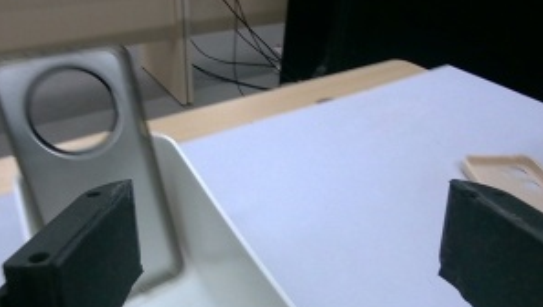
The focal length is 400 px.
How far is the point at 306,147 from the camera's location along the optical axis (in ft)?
1.47

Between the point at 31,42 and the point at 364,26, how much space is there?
122.3 cm

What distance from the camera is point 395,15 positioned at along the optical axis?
1.38 metres

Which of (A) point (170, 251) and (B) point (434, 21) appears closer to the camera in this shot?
(A) point (170, 251)

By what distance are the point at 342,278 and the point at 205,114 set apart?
31.5cm

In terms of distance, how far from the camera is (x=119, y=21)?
157.6 centimetres

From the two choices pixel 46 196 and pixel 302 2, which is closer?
pixel 46 196

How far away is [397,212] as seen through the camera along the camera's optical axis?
365mm

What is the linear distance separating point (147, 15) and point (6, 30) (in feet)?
1.67

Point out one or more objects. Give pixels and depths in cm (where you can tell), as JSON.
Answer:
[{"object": "white bin", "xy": [238, 256], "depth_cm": 20.1}, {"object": "grey phone case", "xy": [86, 148]}]

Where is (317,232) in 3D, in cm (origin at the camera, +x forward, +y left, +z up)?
(33.5, -3.8, -6.8)

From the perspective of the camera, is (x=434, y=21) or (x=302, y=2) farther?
(x=302, y=2)

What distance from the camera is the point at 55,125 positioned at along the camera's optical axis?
1.72m

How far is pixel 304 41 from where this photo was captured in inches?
64.45

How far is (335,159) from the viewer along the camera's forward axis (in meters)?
0.43

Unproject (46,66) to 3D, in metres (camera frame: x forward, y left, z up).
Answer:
(0.227, 0.130, 0.050)

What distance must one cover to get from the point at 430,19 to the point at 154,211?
4.107 feet

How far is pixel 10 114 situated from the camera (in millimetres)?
217
